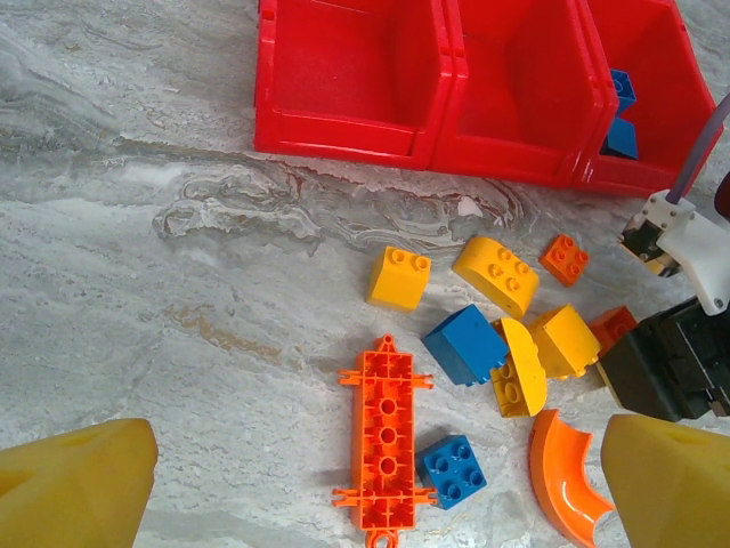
Which way the orange brick at (566, 262) moves to reach the small blue brick at (447, 467), left or right in the image: left.
To place the blue cube at (630, 102) at the small blue brick at (447, 467), the robot would have to move it horizontally to the left in the image.
Gripper direction (vertical, image) to get closer to the small blue brick at (447, 467): down.
The depth of the small blue brick at (447, 467) relative to the blue cube at (630, 102), from the camera's perspective: closer.
The way the small blue brick at (447, 467) must go, vertically in the frame, to land at the blue cube at (630, 102) is up.
